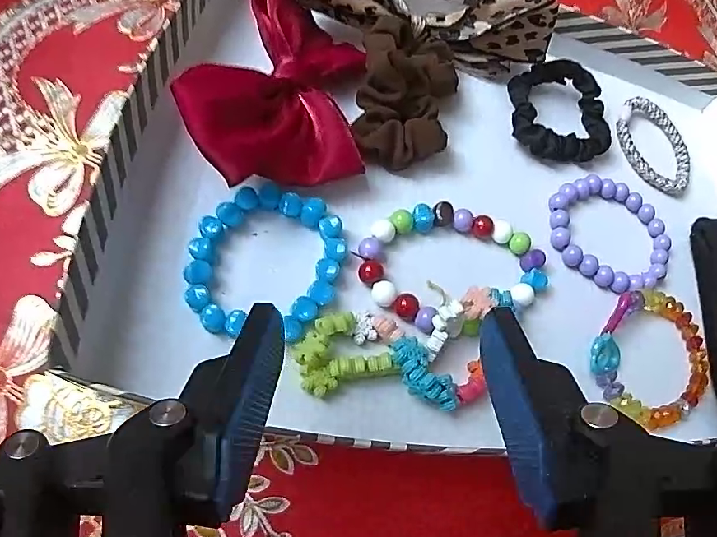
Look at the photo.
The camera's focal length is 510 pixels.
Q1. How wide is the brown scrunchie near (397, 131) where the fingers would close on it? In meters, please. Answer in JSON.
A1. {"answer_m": 0.036}

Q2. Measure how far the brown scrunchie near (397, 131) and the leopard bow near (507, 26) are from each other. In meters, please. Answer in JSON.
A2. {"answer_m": 0.090}

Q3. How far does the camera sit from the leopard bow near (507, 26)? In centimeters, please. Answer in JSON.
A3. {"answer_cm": 24.5}

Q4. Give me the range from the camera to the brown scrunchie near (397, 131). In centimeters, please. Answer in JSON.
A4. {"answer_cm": 21.2}

